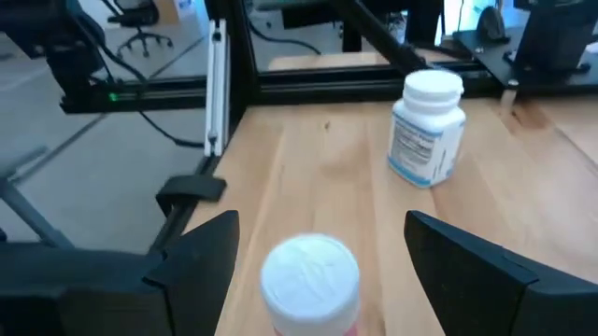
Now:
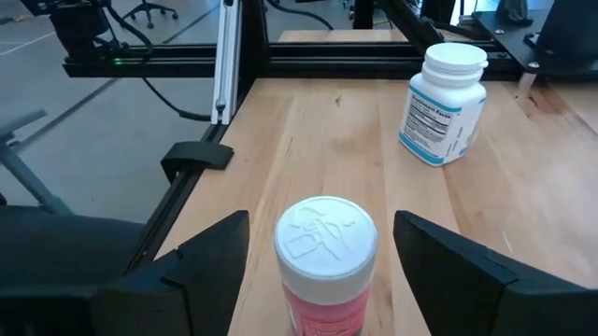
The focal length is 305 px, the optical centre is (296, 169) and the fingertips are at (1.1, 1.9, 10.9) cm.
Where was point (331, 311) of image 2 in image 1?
out of view
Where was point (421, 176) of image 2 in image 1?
[410, 200]
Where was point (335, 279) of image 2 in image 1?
[320, 321]
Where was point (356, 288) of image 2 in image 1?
[341, 328]
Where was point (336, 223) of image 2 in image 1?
[320, 263]
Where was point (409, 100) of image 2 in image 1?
[393, 125]
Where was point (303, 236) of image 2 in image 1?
[287, 277]
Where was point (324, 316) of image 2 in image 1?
out of view
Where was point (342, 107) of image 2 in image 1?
[331, 132]
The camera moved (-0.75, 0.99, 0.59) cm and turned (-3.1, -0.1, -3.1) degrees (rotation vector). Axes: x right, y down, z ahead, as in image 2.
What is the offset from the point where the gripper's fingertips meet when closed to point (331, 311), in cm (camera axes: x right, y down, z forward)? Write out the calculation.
Match in image 1: out of view, so can't triangulate
Depth ≈ 11.2 cm
Right of the camera = (x − centre x) × depth / focal length = (331 − 296) × 11.2 / 305 = 1.3 cm
Down from the camera = (y − centre y) × depth / focal length = (311 − 169) × 11.2 / 305 = 5.2 cm
Offset = (right, down, depth) − fingertips = (1.3, 5.2, 11.2) − (1.1, 1.9, 10.9) = (0.2, 3.3, 0.3) cm
Between the fingers? no
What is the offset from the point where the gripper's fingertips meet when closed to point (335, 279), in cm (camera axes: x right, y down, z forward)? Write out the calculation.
Match in image 1: (320, 321)
Lens distortion: small
Corrected for the turn = (320, 321) rotated by (3.1, 0.1, 3.1) degrees = (312, 302)
Shift in x = 312 − 335 = -23 px
Pixels from centre = 312 − 296 = 16 px
Depth = (focal length × move right − pixels from centre × move ahead) / shift = (305 × (-0.75) − 16 × 0.59) / (-23) = (-228.75 − 9.44) / (-23) = -238.19 / (-23) = 10.4 cm
Right of the camera = (x − centre x) × depth / focal length = (335 − 296) × 10.4 / 305 = 1.3 cm
Down from the camera = (y − centre y) × depth / focal length = (279 − 169) × 10.4 / 305 = 3.8 cm
Offset = (right, down, depth) − fingertips = (1.3, 3.8, 10.4) − (1.1, 1.9, 10.9) = (0.2, 1.9, -0.5) cm
Between the fingers? maybe
